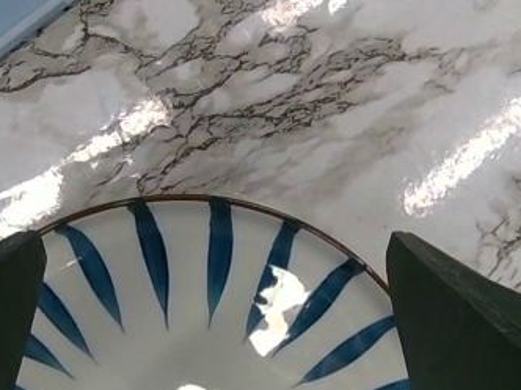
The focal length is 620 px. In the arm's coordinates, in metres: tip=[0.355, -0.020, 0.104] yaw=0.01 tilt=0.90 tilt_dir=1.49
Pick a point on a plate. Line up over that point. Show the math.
Plate: pixel (212, 389)
Going straight down, the gripper lands at: (199, 225)
Error right in the image ≈ 0.005 m
Error up in the image ≈ -0.062 m
Image right, in the arm's axes = (cos(yaw), sin(yaw)) = (cos(0.01), sin(0.01)) = (1.000, 0.010)
Image up, in the arm's axes = (-sin(yaw), cos(yaw)) = (-0.010, 1.000)
Move = error right · image right + error up · image up = 0.005 · (1.000, 0.010) + (-0.062) · (-0.010, 1.000) = (0.006, -0.062) m
Target = tip + move = (0.355, -0.020) + (0.006, -0.062) = (0.361, -0.082) m
Distance to move = √(0.006² + (-0.062)²) = 0.062 m
Lined up to begin with (within 0.02 m)? 0.062 ≥ 0.02, so no
